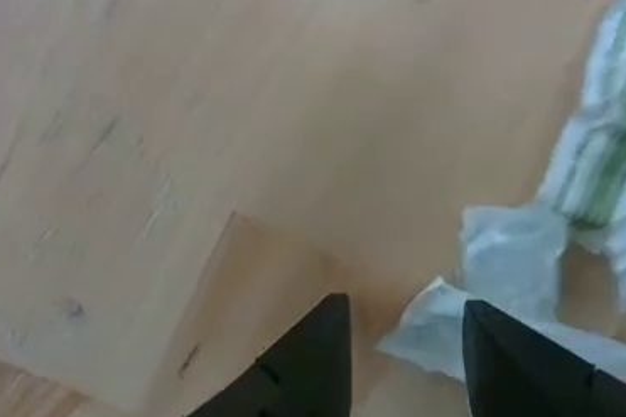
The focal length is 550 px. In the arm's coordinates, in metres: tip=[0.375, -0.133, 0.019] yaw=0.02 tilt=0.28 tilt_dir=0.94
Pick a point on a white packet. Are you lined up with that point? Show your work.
White packet: pixel (453, 331)
Going straight down, the gripper lands at: (408, 314)
Error right in the image ≈ 0.009 m
Error up in the image ≈ -0.003 m
Image right, in the arm's axes = (cos(yaw), sin(yaw)) = (cos(0.02), sin(0.02)) = (1.000, 0.020)
Image up, in the arm's axes = (-sin(yaw), cos(yaw)) = (-0.020, 1.000)
Move = error right × image right + error up × image up = 0.009 × (1.000, 0.020) + (-0.003) × (-0.020, 1.000) = (0.009, -0.003) m
Goal = tip + move = (0.375, -0.133) + (0.009, -0.003) = (0.384, -0.136) m
Distance to move = √(0.009² + (-0.003)²) = 0.009 m
Lined up (within 0.02 m)? 0.009 < 0.02, so yes
